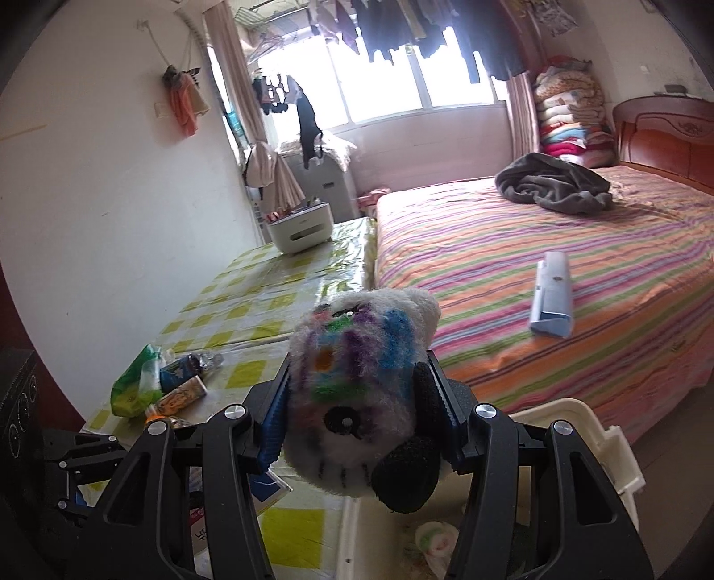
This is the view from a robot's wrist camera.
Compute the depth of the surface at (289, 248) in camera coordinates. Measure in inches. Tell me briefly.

The depth of the surface at (289, 248) is 32.6 inches.

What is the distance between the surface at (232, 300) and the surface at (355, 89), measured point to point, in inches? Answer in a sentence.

Taking depth into account, the surface at (232, 300) and the surface at (355, 89) are 99.3 inches apart.

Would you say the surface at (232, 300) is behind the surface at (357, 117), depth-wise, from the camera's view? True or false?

false

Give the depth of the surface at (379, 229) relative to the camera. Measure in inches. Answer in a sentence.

The surface at (379, 229) lies at roughly 36.1 inches from the camera.

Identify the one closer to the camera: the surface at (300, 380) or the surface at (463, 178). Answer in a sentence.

When the surface at (300, 380) and the surface at (463, 178) are compared by distance to the camera, the closer is the surface at (300, 380).

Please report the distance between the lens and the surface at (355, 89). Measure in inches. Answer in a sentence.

From where the picture was taken, the surface at (355, 89) is about 84.7 inches away.

